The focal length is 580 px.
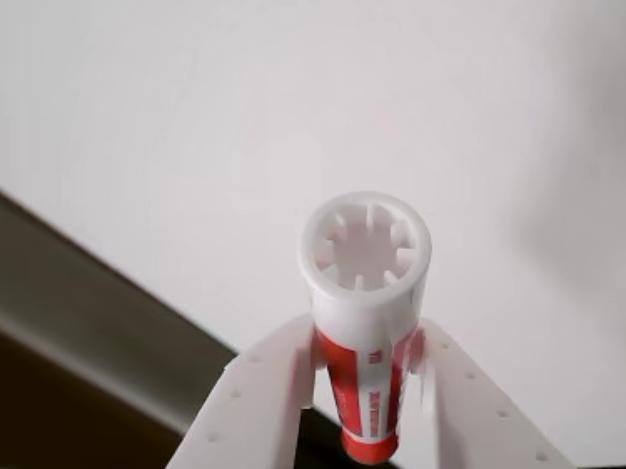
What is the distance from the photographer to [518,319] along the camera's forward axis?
0.25m

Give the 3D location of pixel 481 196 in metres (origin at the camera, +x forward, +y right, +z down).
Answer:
(0.210, 0.062, -0.014)

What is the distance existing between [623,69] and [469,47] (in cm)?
4.4

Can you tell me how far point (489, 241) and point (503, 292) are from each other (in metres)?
0.03

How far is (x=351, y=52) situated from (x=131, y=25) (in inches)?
3.53

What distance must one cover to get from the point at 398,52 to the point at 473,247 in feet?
0.28

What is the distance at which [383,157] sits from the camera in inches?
8.48

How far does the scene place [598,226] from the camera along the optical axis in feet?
0.65

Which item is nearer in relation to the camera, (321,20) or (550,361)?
(321,20)

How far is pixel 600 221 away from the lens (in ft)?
0.65

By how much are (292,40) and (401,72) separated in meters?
0.04

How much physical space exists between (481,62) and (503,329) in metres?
0.13

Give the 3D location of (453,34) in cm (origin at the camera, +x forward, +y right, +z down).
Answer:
(17.4, 4.2, -6.0)

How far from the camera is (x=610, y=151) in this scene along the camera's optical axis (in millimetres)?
177

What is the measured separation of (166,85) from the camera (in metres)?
0.24

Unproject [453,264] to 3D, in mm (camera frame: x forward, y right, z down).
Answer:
(240, 59, 13)

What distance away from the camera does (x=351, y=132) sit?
214 millimetres

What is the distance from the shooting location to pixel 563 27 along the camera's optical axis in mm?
159

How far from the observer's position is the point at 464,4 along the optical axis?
0.545 feet
